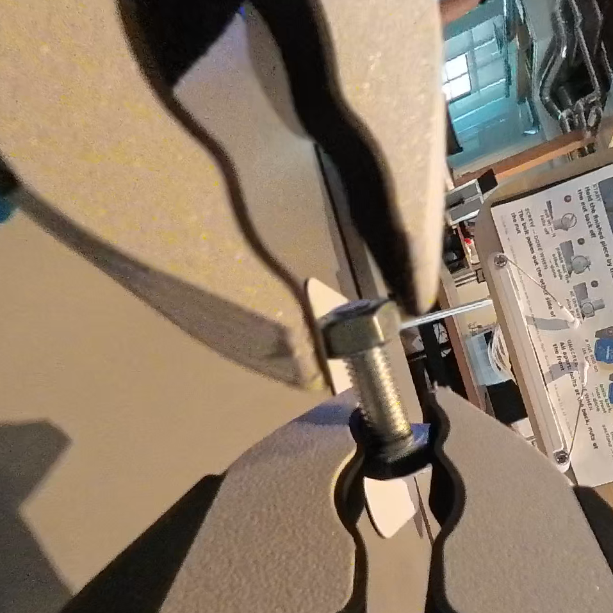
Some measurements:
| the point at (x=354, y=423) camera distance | 109 mm |
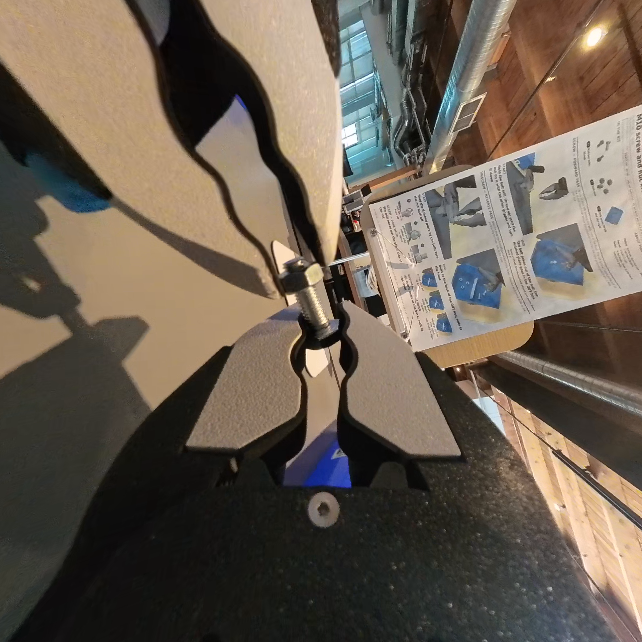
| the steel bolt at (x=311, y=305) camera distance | 108 mm |
